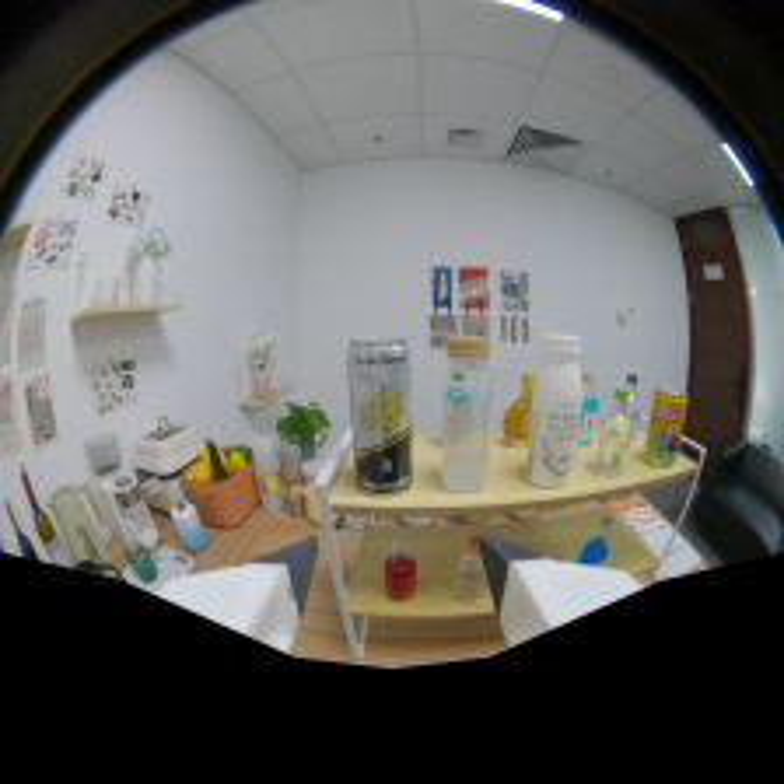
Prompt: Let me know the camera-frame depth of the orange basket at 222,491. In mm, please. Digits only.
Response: 635

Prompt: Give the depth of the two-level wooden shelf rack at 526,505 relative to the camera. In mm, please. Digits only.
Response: 251

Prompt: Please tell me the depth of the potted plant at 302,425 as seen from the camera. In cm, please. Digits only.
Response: 146.6

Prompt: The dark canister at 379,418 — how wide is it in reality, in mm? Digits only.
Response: 52

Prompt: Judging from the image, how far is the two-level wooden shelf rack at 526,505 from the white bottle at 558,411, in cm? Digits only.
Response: 9.2

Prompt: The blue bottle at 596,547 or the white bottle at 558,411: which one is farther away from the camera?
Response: blue bottle

